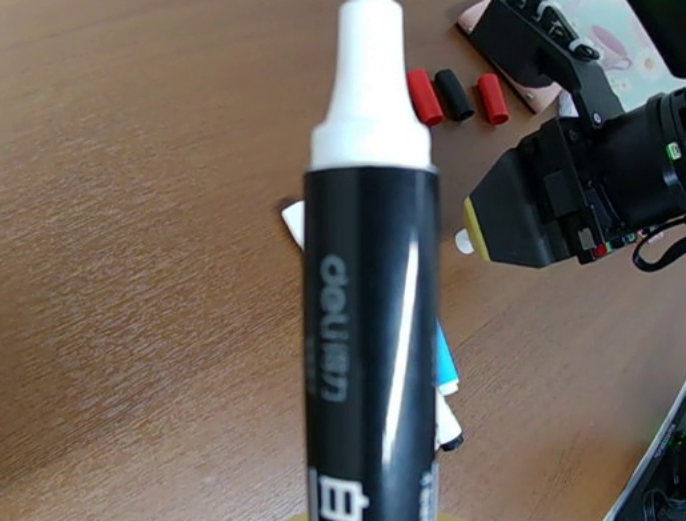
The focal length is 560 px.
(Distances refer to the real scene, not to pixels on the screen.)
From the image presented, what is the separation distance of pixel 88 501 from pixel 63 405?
42mm

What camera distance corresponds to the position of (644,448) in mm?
365

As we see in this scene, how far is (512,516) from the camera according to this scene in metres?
0.290

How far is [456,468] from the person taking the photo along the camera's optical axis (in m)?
0.285

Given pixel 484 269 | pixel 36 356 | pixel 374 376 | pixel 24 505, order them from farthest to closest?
pixel 484 269, pixel 36 356, pixel 24 505, pixel 374 376

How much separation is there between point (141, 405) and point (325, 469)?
7.79 inches

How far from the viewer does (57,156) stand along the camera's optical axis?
245 millimetres

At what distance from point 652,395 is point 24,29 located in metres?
0.506

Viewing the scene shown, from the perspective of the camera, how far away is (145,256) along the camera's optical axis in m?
0.251

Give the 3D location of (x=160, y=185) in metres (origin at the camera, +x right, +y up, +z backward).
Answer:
(-0.090, 0.036, -0.266)

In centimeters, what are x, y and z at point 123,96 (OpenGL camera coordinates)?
(-11.8, 8.5, -27.2)

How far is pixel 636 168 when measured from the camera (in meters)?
0.224

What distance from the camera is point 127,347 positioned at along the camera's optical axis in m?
0.232

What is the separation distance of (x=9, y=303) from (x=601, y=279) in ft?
1.300

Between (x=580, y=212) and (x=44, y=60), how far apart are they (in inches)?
11.08

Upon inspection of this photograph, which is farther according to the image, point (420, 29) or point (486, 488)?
point (420, 29)

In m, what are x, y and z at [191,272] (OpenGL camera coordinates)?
(-0.072, -0.006, -0.259)

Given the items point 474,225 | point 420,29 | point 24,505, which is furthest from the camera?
point 420,29

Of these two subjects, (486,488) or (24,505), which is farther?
(486,488)

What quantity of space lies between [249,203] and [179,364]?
9.2cm

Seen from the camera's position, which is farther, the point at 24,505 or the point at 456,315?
the point at 456,315

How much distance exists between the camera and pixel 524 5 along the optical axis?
0.876 feet

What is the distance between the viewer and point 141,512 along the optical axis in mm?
208
